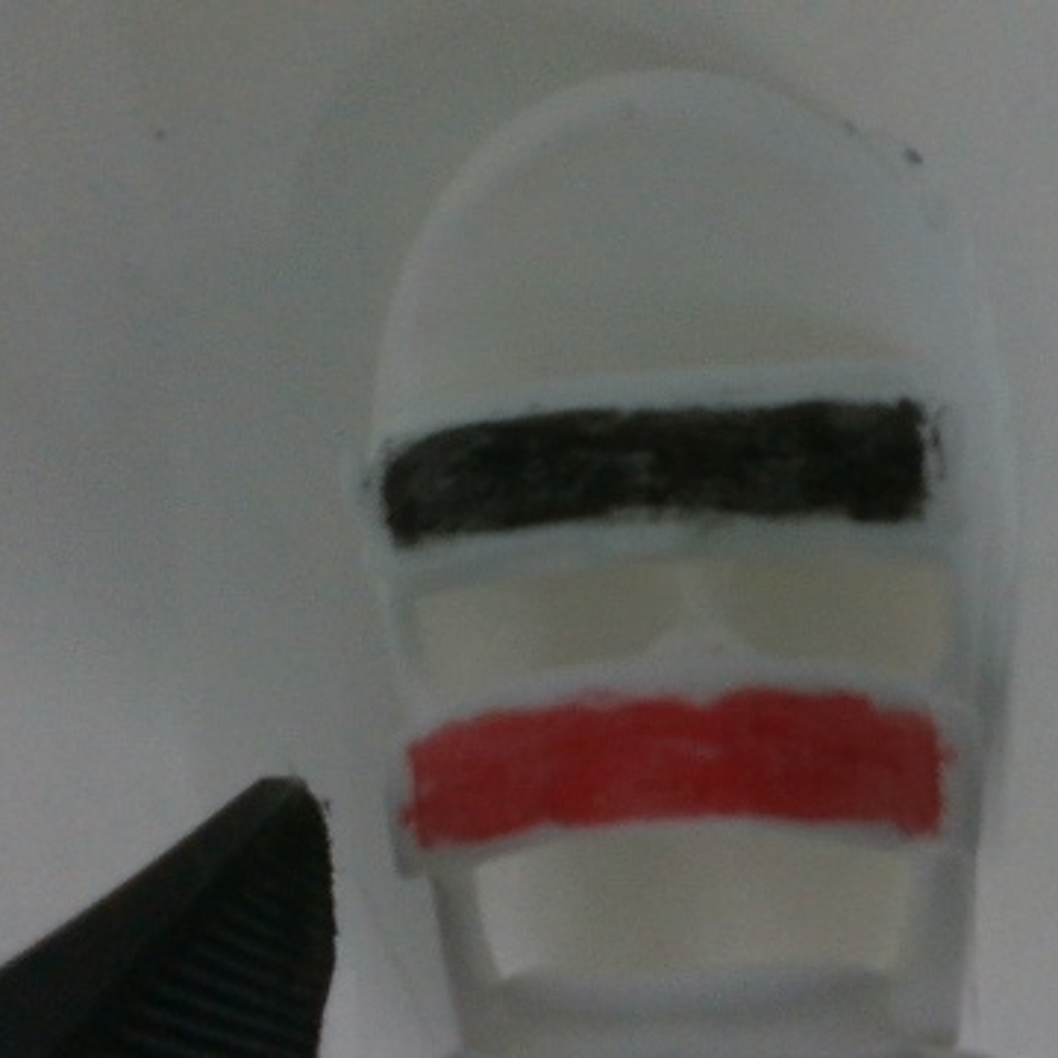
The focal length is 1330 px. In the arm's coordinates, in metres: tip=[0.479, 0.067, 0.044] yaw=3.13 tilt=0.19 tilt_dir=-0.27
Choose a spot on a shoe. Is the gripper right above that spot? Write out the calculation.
Shoe: pixel (668, 589)
Going straight down, the gripper lands at: (727, 880)
Offset right in the image ≈ -0.007 m
Offset up in the image ≈ 0.025 m
Image right, in the arm's axes = (cos(yaw), sin(yaw)) = (cos(3.13), sin(3.13)) = (-1.000, 0.012)
Image up, in the arm's axes = (-sin(yaw), cos(yaw)) = (-0.012, -1.000)
Move = offset right × image right + offset up × image up = -0.007 × (-1.000, 0.012) + 0.025 × (-0.012, -1.000) = (0.007, -0.025) m
New position = tip + move = (0.479, 0.067) + (0.007, -0.025) = (0.486, 0.042) m
Length of the move = √(0.007² + (-0.025)²) = 0.026 m
Lined up (within 0.02 m)? 0.026 ≥ 0.02, so no
